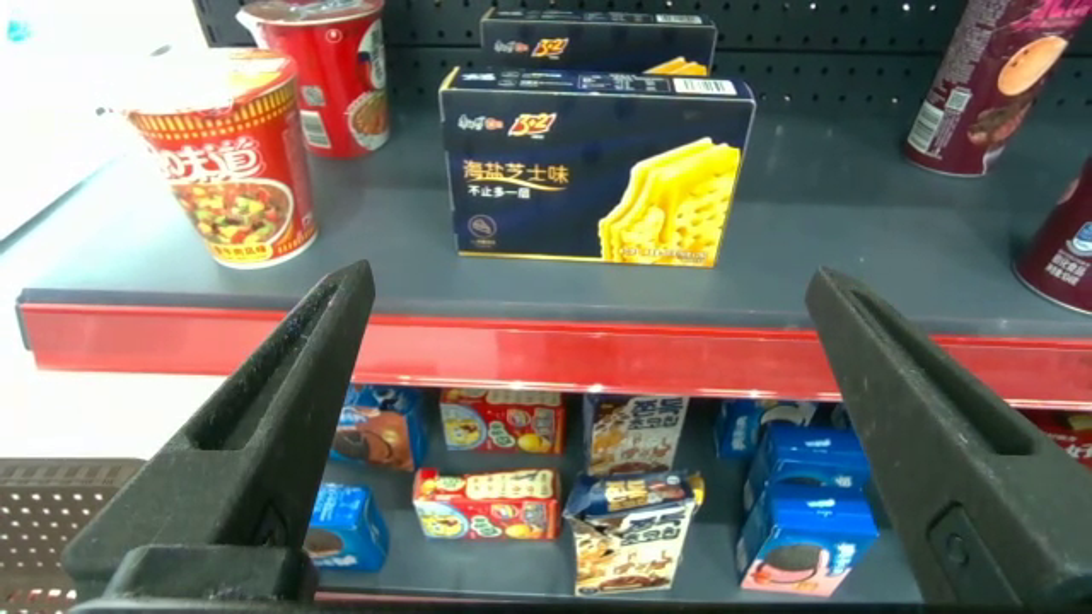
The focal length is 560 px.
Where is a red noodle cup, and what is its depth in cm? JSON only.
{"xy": [214, 118], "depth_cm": 25.0}
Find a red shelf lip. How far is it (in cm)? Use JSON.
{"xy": [427, 350], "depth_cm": 28.4}
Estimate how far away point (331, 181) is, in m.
0.39
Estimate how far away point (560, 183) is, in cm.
28.4
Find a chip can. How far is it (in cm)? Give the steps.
Location: (1014, 33)
Edge pixels: (948, 48), (1032, 100)
Apparent span = sqrt((1032 - 948)^2 + (100 - 48)^2) = 99 px
Physical span ≈ 6.4 cm
Depth = focal length * physical span / apparent span = 560 * 6.4 / 99 = 36.2 cm
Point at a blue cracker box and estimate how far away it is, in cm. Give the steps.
Location: (809, 534)
Edge pixels: (741, 533), (868, 546)
Apparent span = sqrt((868 - 741)^2 + (546 - 533)^2) = 128 px
Physical span ≈ 10.9 cm
Depth = focal length * physical span / apparent span = 560 * 10.9 / 128 = 47.7 cm
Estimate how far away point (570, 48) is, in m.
0.35
